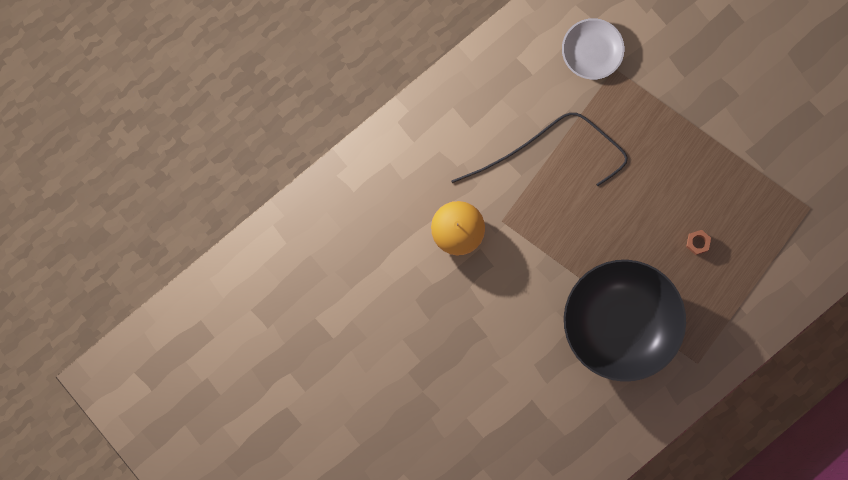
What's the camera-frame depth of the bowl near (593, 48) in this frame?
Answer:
2.76 m
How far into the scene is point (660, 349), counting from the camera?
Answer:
2.68 m
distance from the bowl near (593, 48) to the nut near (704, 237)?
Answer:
0.33 m
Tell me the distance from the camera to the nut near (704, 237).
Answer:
2.71 m
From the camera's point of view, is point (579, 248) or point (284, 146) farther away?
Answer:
point (284, 146)
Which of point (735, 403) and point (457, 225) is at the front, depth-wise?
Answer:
point (457, 225)
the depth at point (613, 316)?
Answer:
2.71 m
